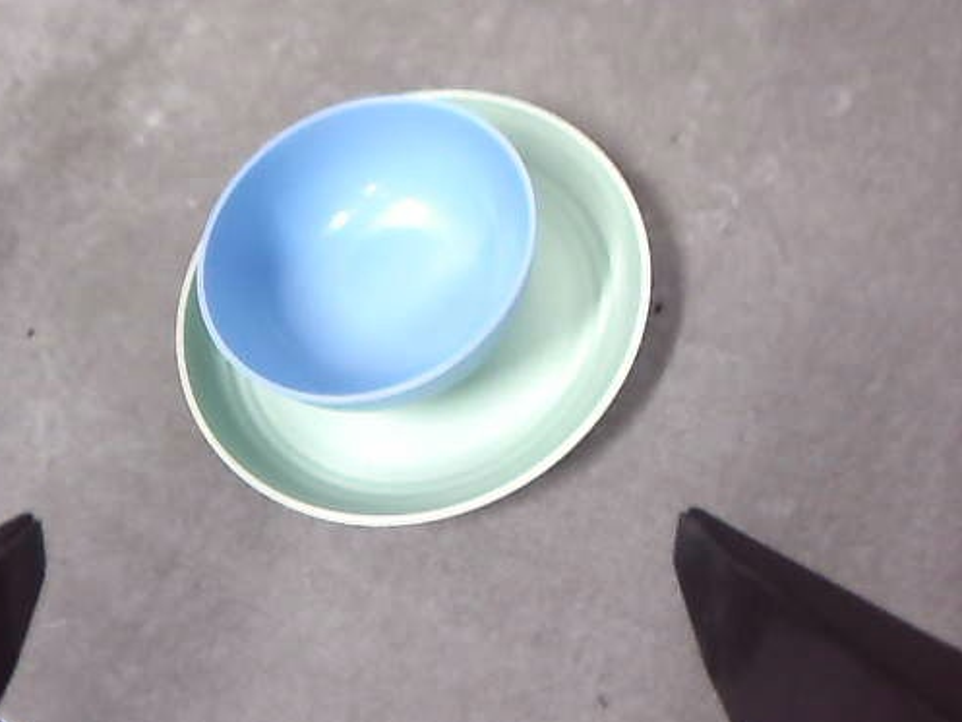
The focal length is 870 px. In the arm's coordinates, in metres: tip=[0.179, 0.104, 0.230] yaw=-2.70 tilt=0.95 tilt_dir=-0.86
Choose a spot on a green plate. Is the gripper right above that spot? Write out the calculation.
Green plate: pixel (442, 457)
Spot straight below the gripper: (578, 720)
Gap right in the image ≈ -0.041 m
Gap up in the image ≈ 0.096 m
Image right, in the arm's axes = (cos(yaw), sin(yaw)) = (cos(-2.70), sin(-2.70)) = (-0.904, -0.427)
Image up, in the arm's axes = (-sin(yaw), cos(yaw)) = (0.427, -0.904)
Move = gap right * image right + gap up * image up = -0.041 * (-0.904, -0.427) + 0.096 * (0.427, -0.904) = (0.078, -0.069) m
Target = tip + move = (0.179, 0.104) + (0.078, -0.069) = (0.257, 0.035) m
Distance to move = sqrt(0.078^2 + (-0.069)^2) = 0.104 m
Lined up (within 0.02 m)? 0.104 >= 0.02, so no
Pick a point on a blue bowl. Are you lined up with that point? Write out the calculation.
Blue bowl: pixel (368, 246)
Spot straight below the gripper: (578, 720)
Gap right in the image ≈ -0.069 m
Gap up in the image ≈ 0.198 m
Image right, in the arm's axes = (cos(yaw), sin(yaw)) = (cos(-2.70), sin(-2.70)) = (-0.904, -0.427)
Image up, in the arm's axes = (-sin(yaw), cos(yaw)) = (0.427, -0.904)
Move = gap right * image right + gap up * image up = -0.069 * (-0.904, -0.427) + 0.198 * (0.427, -0.904) = (0.147, -0.150) m
Target = tip + move = (0.179, 0.104) + (0.147, -0.150) = (0.326, -0.046) m
Distance to move = sqrt(0.147^2 + (-0.150)^2) = 0.210 m
Lined up (within 0.02 m)? 0.210 >= 0.02, so no
